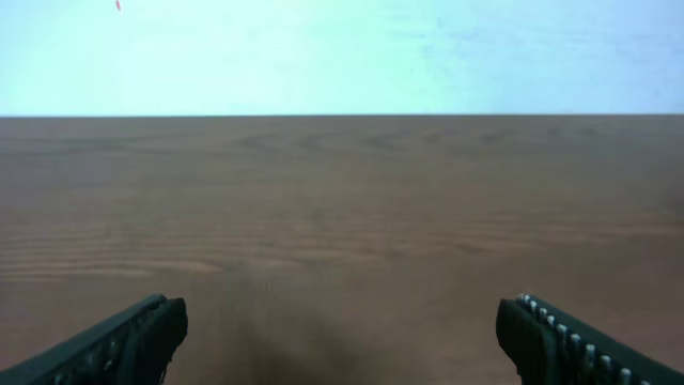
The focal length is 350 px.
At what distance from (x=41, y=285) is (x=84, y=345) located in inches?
12.86

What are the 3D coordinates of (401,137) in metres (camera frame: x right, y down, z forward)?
(0.093, -0.091, 0.575)

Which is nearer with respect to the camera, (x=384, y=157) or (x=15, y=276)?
(x=15, y=276)

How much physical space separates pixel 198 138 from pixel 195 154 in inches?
1.89

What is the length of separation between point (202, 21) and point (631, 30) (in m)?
0.74

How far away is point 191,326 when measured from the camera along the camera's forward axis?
281mm

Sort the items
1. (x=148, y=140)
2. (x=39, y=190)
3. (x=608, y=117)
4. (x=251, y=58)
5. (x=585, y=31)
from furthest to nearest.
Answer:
(x=608, y=117) > (x=585, y=31) > (x=251, y=58) > (x=148, y=140) > (x=39, y=190)

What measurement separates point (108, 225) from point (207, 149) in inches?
6.99

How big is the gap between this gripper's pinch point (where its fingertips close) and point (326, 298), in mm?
226

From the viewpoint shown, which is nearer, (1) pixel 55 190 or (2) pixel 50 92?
(1) pixel 55 190

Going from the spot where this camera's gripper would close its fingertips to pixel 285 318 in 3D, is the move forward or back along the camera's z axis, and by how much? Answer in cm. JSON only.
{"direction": "forward", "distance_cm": 19.8}

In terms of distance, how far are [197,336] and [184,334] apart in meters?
0.21

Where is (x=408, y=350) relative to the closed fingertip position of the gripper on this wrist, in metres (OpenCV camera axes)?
(0.052, 0.093, 0.183)

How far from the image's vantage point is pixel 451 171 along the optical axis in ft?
1.65

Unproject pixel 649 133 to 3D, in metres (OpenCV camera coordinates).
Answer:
(0.587, -0.115, 0.663)

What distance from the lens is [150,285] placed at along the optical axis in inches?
12.23

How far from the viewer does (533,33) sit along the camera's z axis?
1.972 ft

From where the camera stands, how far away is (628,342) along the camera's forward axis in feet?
0.97

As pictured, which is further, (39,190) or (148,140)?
(148,140)

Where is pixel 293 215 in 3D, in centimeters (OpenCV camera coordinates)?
(-5.9, 2.6, 40.0)

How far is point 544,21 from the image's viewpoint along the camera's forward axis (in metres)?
0.59

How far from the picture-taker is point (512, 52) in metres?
0.62

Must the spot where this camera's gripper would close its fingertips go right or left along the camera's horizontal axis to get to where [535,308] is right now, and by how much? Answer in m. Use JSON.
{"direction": "right", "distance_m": 0.046}

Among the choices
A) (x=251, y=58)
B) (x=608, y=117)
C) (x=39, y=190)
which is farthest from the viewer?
(x=608, y=117)

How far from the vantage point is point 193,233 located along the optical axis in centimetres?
36.5

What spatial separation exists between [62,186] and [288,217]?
0.913 feet

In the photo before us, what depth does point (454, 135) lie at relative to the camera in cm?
59.6
